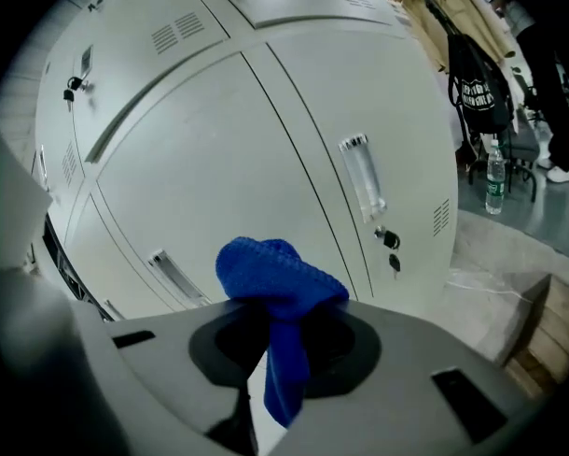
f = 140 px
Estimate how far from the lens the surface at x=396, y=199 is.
17.5 cm from the camera.
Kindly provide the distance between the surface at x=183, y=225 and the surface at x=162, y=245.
I get 5.0 cm.
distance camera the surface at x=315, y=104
It's about 12.7 cm away.
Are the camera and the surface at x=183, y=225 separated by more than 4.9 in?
yes
